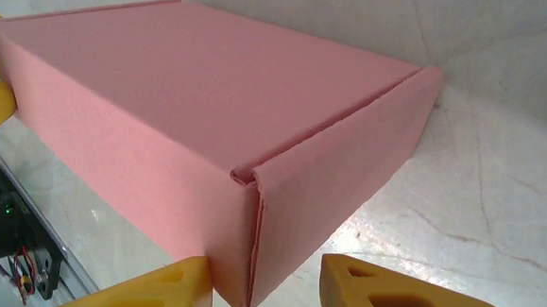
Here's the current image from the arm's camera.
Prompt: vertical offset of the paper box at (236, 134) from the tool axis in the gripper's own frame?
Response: up by 0.034 m

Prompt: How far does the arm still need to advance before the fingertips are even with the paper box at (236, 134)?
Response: 0.011 m

